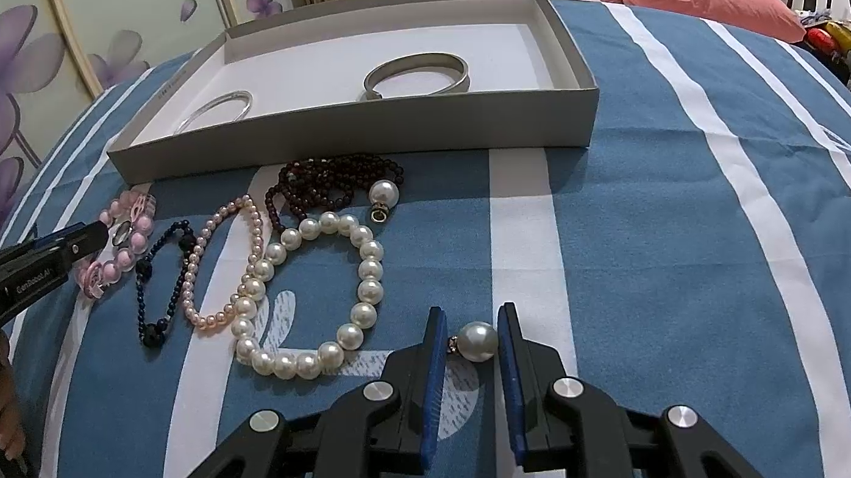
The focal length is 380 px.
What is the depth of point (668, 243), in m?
0.147
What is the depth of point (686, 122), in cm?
20.1
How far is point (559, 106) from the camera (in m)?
0.165
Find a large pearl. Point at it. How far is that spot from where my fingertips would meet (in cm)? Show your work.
Where the fingertips would meet: pixel (476, 328), depth ~ 12.9 cm
Large pearl: pixel (478, 342), depth ~ 11.7 cm
Ahead = object depth - fingertip depth = 11.7 - 12.9 = -1.2 cm
Right of the fingertips ~ 0.1 cm
Down from the fingertips ~ 0.1 cm
Distance = sqrt(ahead**2 + right**2 + down**2) = sqrt((-1.2)**2 + 0.1**2 + 0.1**2) = 1.2 cm
